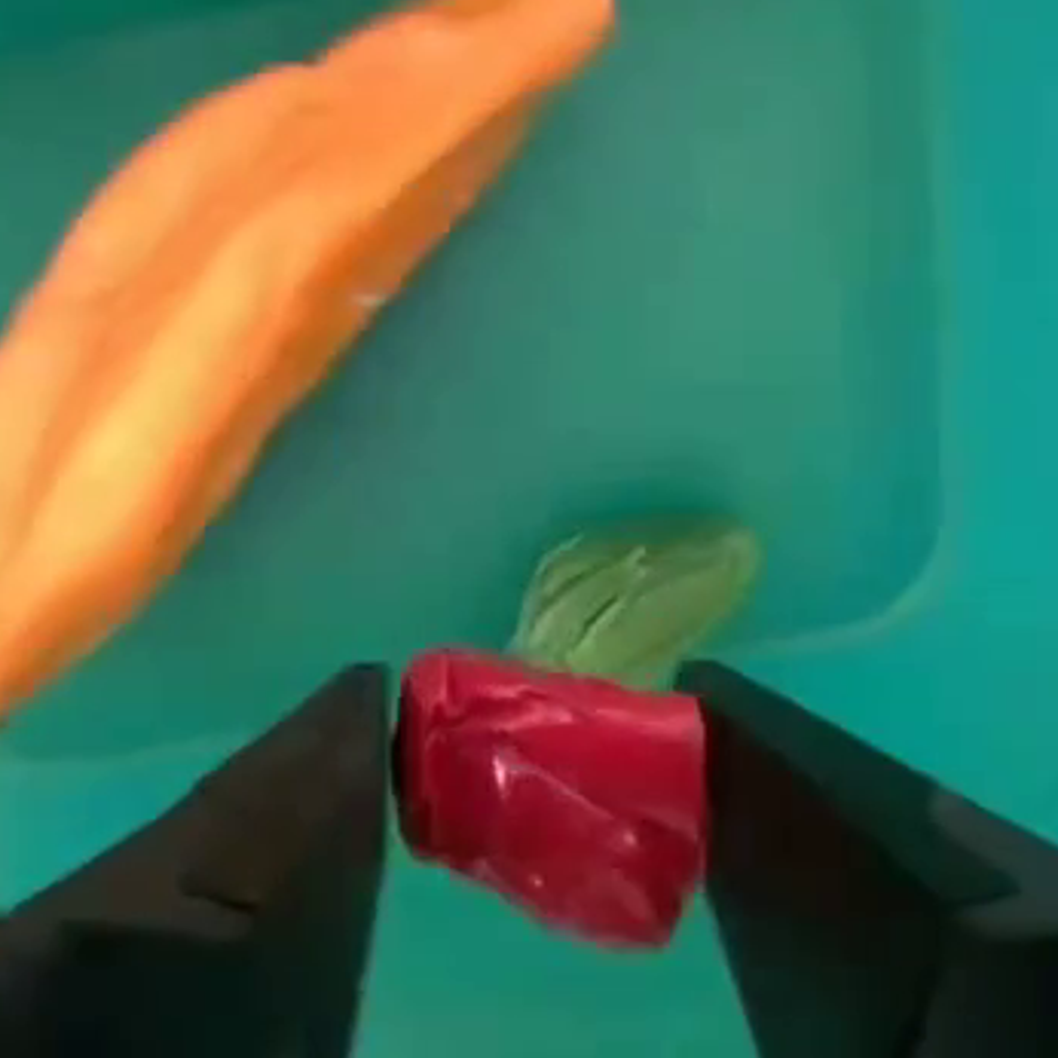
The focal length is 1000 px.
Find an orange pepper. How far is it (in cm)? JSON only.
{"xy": [206, 325], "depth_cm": 11.7}
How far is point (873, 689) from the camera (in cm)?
17.9
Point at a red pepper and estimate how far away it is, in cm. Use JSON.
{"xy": [548, 790], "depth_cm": 9.3}
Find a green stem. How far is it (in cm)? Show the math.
Pixel: (628, 594)
Endpoints: (524, 602), (744, 602)
Span in the image = 744 - 524 = 220 px
Real span ≈ 3.5 cm
Distance from the camera = focal length × real span / span in the image = 1000 × 3.5 / 220 = 15.9 cm
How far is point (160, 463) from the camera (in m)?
0.119
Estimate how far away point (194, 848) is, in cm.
6.5
